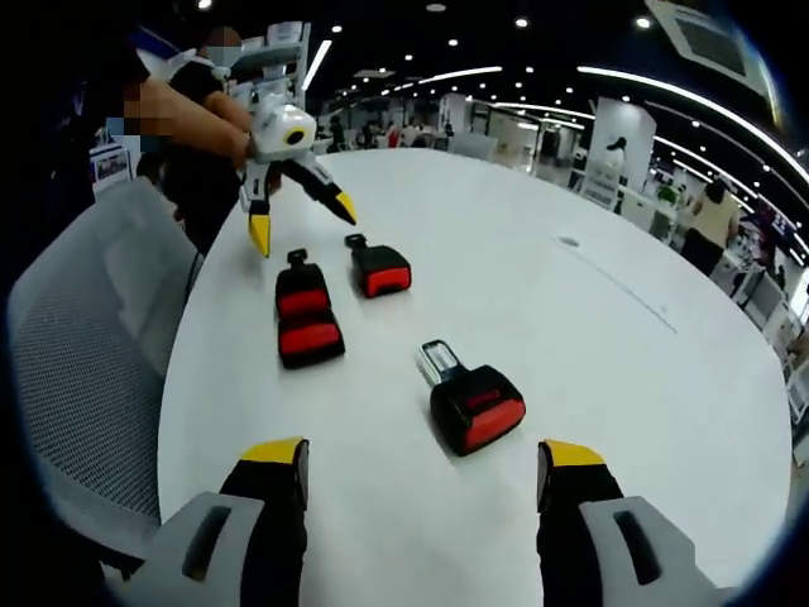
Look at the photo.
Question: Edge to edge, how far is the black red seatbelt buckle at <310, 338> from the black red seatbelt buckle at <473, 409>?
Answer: 0.058 m.

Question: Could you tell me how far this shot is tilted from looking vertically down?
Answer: 52°.

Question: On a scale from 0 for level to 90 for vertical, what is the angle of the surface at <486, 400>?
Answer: 11°.

